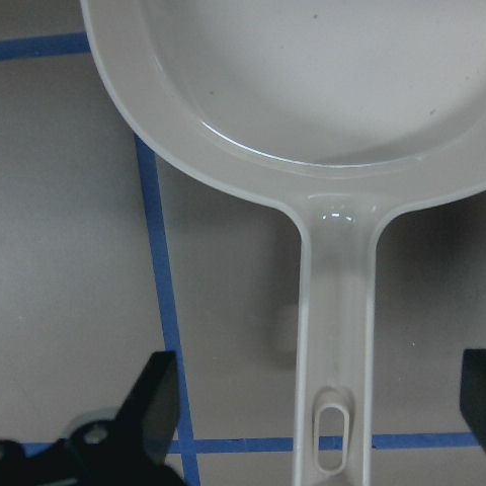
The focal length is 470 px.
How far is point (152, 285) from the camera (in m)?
0.27
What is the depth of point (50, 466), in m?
0.09
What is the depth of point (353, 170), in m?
0.24
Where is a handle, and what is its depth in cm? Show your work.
Pixel: (339, 233)
Opposite edges: (298, 341), (372, 344)
Span in pixels = sqrt((372 - 298)**2 + (344 - 341)**2) = 74 px
Actual span ~ 3.0 cm
Distance from the camera = focal length * actual span / span in pixels = 470 * 3.0 / 74 = 19.1 cm
